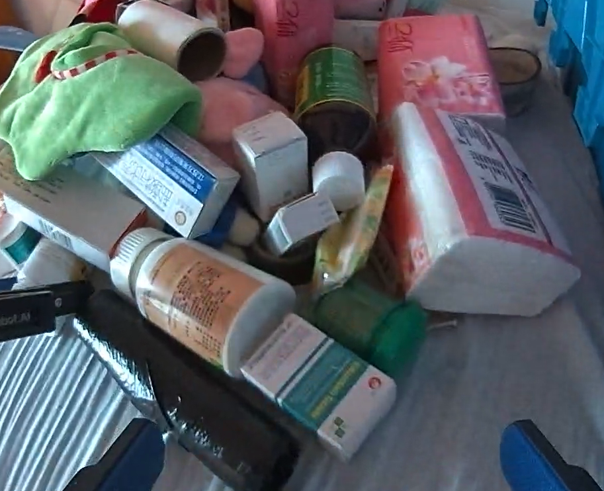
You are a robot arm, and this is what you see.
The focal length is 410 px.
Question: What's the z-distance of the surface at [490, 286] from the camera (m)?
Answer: 0.171 m

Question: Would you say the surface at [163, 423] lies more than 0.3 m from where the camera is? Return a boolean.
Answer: False

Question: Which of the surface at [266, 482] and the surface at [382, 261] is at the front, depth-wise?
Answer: The surface at [266, 482]

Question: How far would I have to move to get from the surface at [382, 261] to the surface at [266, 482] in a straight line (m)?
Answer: 0.113 m

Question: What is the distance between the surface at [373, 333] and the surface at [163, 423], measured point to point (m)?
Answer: 0.102 m

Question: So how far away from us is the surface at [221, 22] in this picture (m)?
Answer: 0.338 m

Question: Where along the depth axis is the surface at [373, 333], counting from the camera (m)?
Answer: 0.169 m

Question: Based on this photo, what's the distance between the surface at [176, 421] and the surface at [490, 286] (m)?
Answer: 0.153 m

